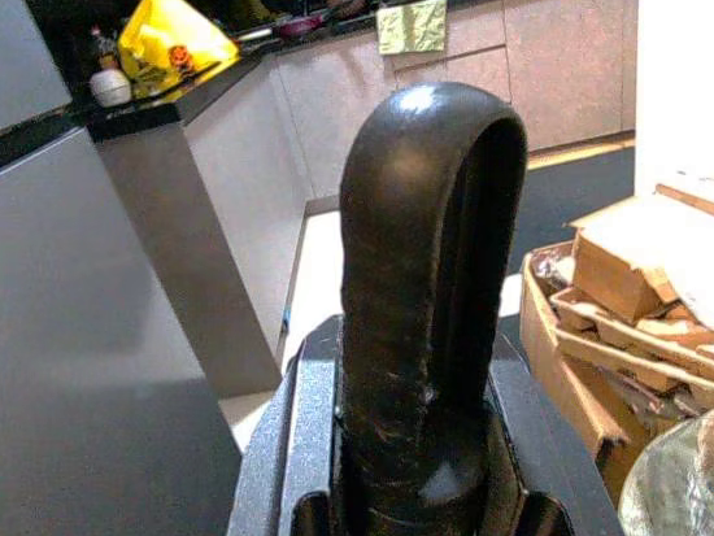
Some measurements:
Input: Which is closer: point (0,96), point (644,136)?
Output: Point (0,96)
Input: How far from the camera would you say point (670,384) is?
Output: Roughly 28.6 in
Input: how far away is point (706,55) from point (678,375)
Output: Roughly 29.4 in
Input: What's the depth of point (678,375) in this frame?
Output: Roughly 27.7 in
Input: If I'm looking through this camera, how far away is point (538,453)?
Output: Roughly 2.7 in
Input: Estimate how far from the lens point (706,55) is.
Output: Roughly 42.4 in
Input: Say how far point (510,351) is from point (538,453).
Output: Roughly 0.7 in
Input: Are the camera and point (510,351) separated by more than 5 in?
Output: No
